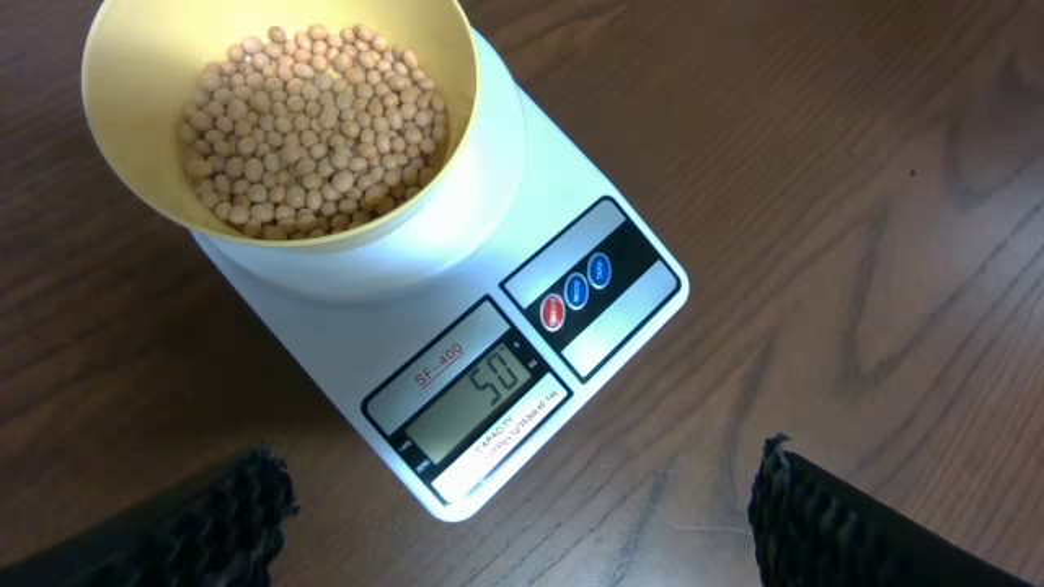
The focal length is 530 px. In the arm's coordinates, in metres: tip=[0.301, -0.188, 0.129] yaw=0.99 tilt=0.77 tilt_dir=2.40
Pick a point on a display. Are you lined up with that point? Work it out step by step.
Display: at (498, 375)
Going straight down, the gripper lands at: (477, 469)
Offset right in the picture ≈ 0.007 m
Offset up in the picture ≈ 0.037 m
Picture right, in the arm's axes = (cos(yaw), sin(yaw)) = (cos(0.99), sin(0.99)) = (0.549, 0.836)
Picture up, in the arm's axes = (-sin(yaw), cos(yaw)) = (-0.836, 0.549)
Move = offset right × picture right + offset up × picture up = 0.007 × (0.549, 0.836) + 0.037 × (-0.836, 0.549) = (-0.027, 0.026) m
Goal = tip + move = (0.301, -0.188) + (-0.027, 0.026) = (0.274, -0.162) m
Distance to move = √((-0.027)² + 0.026²) = 0.037 m
Lined up (within 0.02 m)? 0.037 ≥ 0.02, so no
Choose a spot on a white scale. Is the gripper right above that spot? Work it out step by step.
White scale: at (465, 325)
Going straight down, the gripper lands at: (477, 469)
Offset right in the picture ≈ -0.007 m
Offset up in the picture ≈ 0.056 m
Picture right, in the arm's axes = (cos(yaw), sin(yaw)) = (cos(0.99), sin(0.99)) = (0.549, 0.836)
Picture up, in the arm's axes = (-sin(yaw), cos(yaw)) = (-0.836, 0.549)
Move = offset right × picture right + offset up × picture up = -0.007 × (0.549, 0.836) + 0.056 × (-0.836, 0.549) = (-0.051, 0.025) m
Goal = tip + move = (0.301, -0.188) + (-0.051, 0.025) = (0.250, -0.163) m
Distance to move = √((-0.051)² + 0.025²) = 0.057 m
Lined up (within 0.02 m)? 0.057 ≥ 0.02, so no
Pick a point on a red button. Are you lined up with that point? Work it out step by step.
Red button: at (552, 307)
Going straight down, the gripper lands at: (477, 469)
Offset right in the picture ≈ 0.029 m
Offset up in the picture ≈ 0.067 m
Picture right, in the arm's axes = (cos(yaw), sin(yaw)) = (cos(0.99), sin(0.99)) = (0.549, 0.836)
Picture up, in the arm's axes = (-sin(yaw), cos(yaw)) = (-0.836, 0.549)
Move = offset right × picture right + offset up × picture up = 0.029 × (0.549, 0.836) + 0.067 × (-0.836, 0.549) = (-0.040, 0.061) m
Goal = tip + move = (0.301, -0.188) + (-0.040, 0.061) = (0.261, -0.127) m
Distance to move = √((-0.040)² + 0.061²) = 0.073 m
Lined up (within 0.02 m)? 0.073 ≥ 0.02, so no
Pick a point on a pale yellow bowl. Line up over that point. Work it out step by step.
Pale yellow bowl: at (157, 38)
Going straight down, the gripper lands at: (477, 469)
Offset right in the picture ≈ -0.114 m
Offset up in the picture ≈ 0.133 m
Picture right, in the arm's axes = (cos(yaw), sin(yaw)) = (cos(0.99), sin(0.99)) = (0.549, 0.836)
Picture up, in the arm's axes = (-sin(yaw), cos(yaw)) = (-0.836, 0.549)
Move = offset right × picture right + offset up × picture up = -0.114 × (0.549, 0.836) + 0.133 × (-0.836, 0.549) = (-0.174, -0.022) m
Goal = tip + move = (0.301, -0.188) + (-0.174, -0.022) = (0.127, -0.210) m
Distance to move = √((-0.174)² + (-0.022)²) = 0.175 m
Already lined up (within 0.02 m)? 0.175 ≥ 0.02, so no
